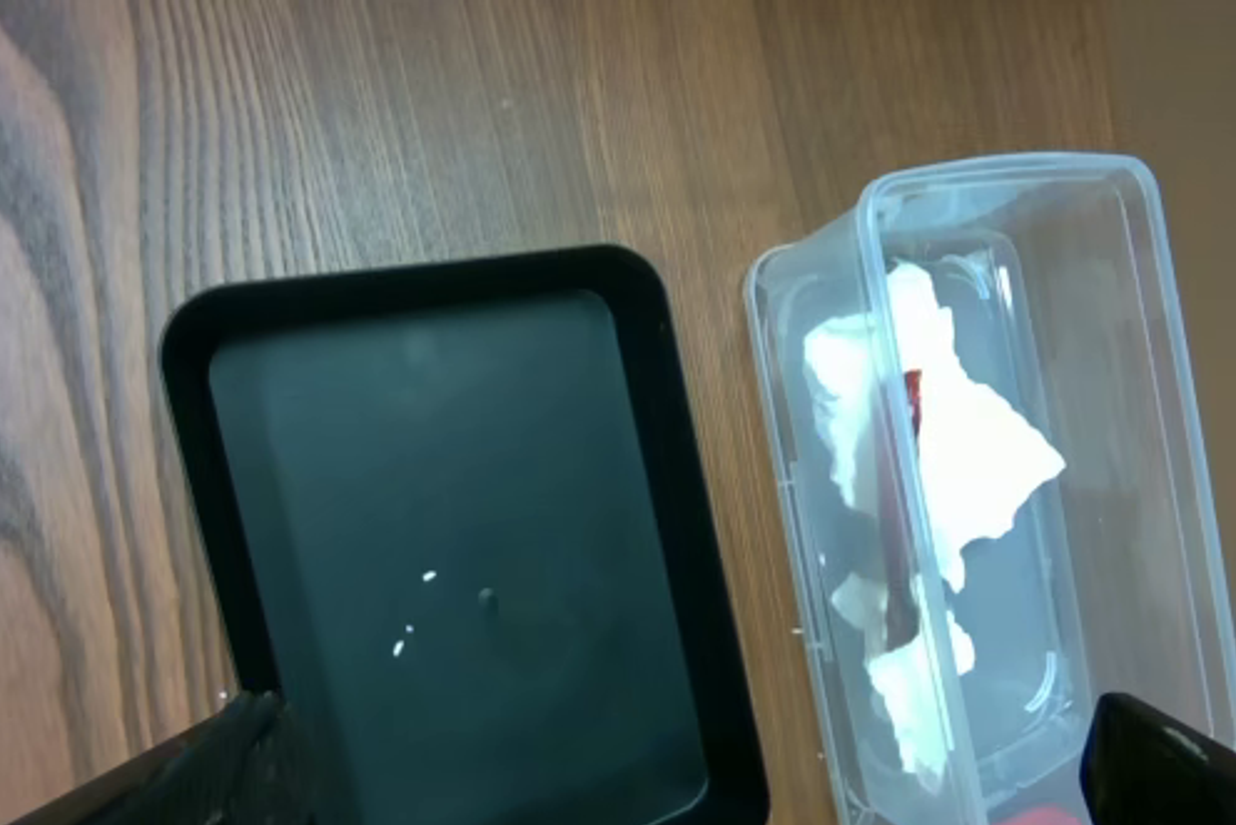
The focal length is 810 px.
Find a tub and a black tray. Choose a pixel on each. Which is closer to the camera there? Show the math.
Tub: pixel (1147, 449), depth ≈ 42.5 cm
Black tray: pixel (474, 539), depth ≈ 34.5 cm
Comparison: 34.5 < 42.5
Closer to the camera: black tray
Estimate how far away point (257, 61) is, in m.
0.319
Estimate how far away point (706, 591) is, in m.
0.376
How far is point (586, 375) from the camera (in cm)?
37.0
